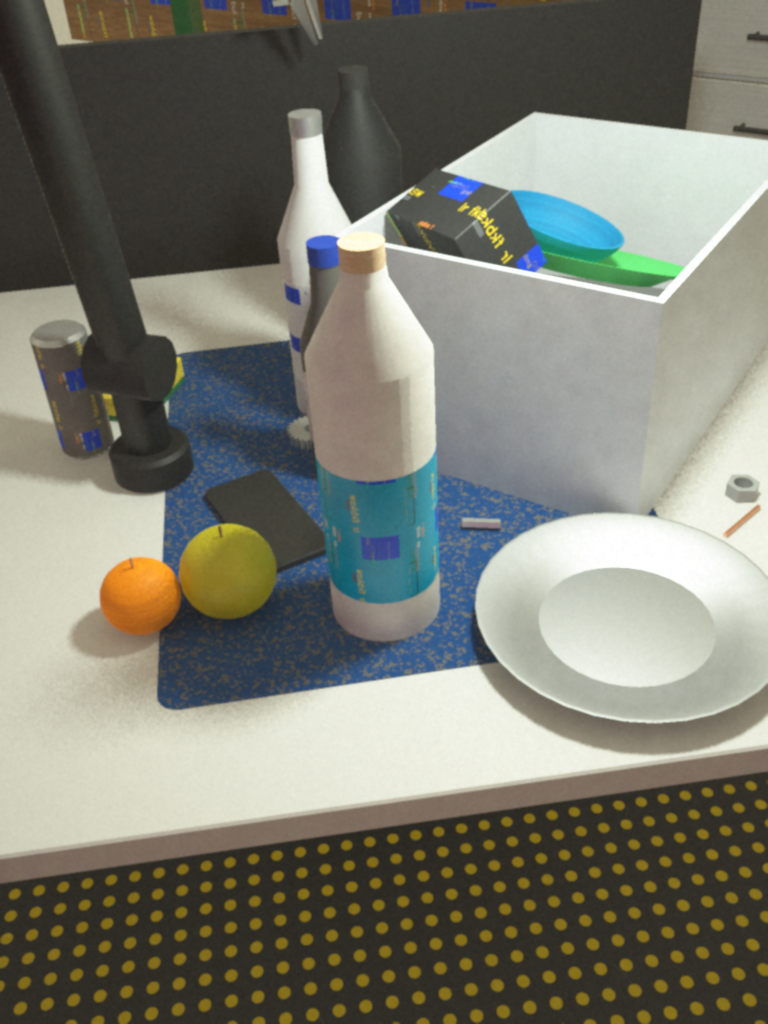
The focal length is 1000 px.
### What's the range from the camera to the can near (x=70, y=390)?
Roughly 969 mm.

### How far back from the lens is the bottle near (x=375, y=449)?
Roughly 680 mm.

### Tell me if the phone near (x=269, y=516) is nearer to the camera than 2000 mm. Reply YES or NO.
YES.

